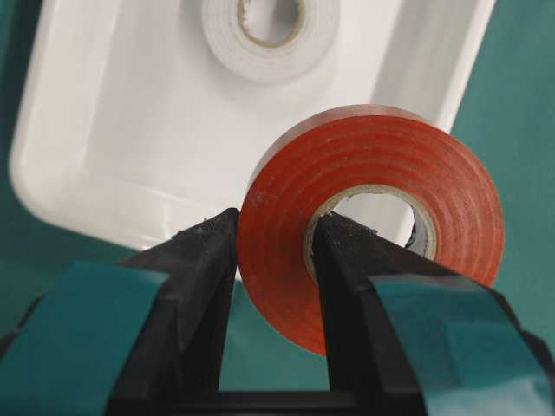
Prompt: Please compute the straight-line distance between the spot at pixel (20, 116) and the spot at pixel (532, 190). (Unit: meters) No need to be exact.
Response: 0.30 meters

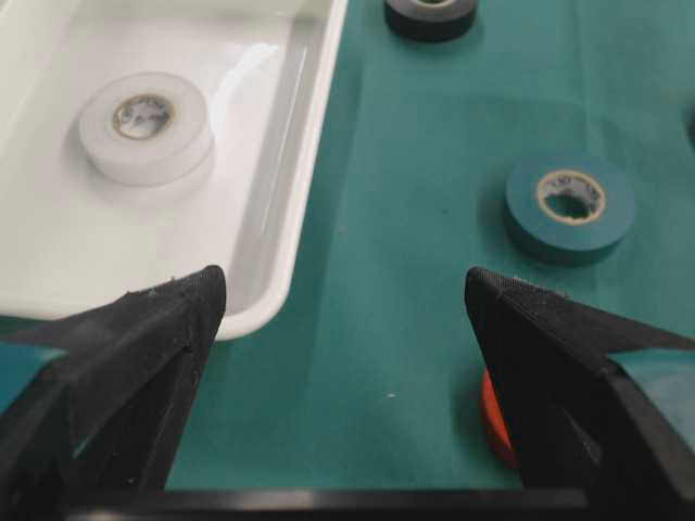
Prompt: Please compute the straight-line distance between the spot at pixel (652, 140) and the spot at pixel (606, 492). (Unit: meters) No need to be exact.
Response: 0.39 meters

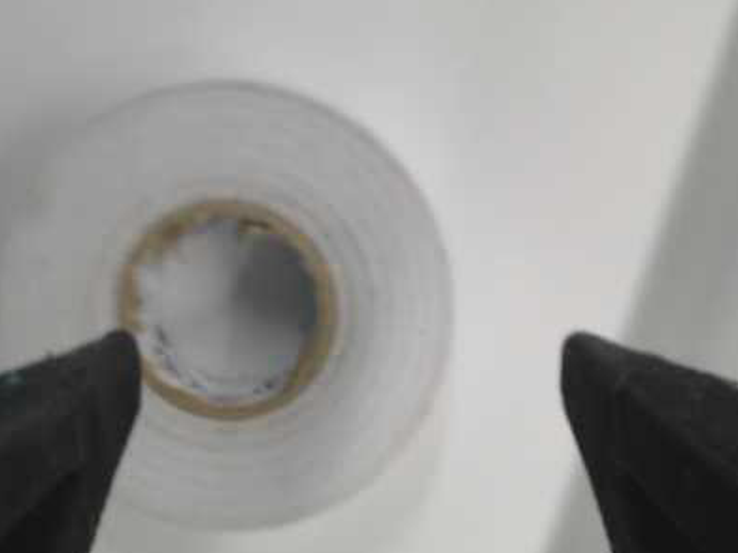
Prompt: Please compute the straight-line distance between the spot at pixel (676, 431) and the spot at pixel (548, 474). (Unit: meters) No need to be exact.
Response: 0.10 meters

